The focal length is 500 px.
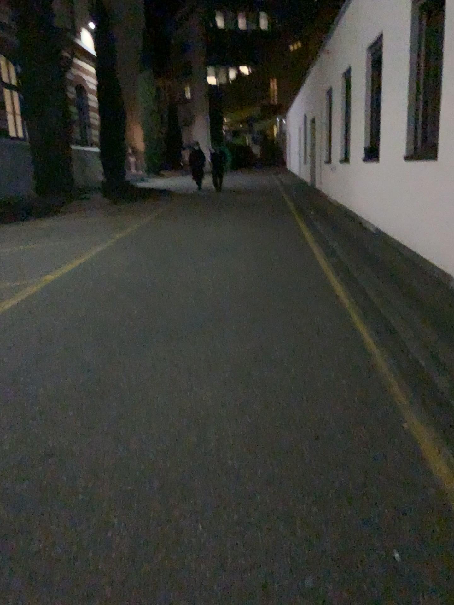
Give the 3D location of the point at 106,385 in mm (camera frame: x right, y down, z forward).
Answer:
(-759, 567, 3203)

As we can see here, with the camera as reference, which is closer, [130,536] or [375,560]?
[375,560]

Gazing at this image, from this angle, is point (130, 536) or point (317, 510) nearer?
point (130, 536)

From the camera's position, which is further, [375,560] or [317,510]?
[317,510]

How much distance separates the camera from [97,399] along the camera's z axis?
9.90ft

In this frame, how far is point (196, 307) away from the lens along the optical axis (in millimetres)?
4781

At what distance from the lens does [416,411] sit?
281 cm

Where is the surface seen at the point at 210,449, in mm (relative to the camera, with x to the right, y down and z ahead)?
(-76, 754, 2484)

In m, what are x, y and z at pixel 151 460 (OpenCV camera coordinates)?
(-0.35, 0.78, 2.40)

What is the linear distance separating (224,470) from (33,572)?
884 mm

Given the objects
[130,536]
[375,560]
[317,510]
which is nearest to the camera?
[375,560]

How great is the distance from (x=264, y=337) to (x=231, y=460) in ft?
5.51

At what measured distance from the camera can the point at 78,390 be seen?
315cm

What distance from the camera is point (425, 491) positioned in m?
2.15

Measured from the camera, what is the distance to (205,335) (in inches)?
159

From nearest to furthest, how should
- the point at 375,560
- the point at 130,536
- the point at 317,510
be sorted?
the point at 375,560 → the point at 130,536 → the point at 317,510

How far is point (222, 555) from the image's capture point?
5.96 ft

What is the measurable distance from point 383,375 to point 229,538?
173 centimetres

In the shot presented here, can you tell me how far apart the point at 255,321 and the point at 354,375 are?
1.27 meters

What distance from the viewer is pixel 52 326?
4383 millimetres

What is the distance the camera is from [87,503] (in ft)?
6.91

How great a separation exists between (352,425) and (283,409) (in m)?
0.39

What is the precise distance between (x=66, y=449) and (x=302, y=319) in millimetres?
2441
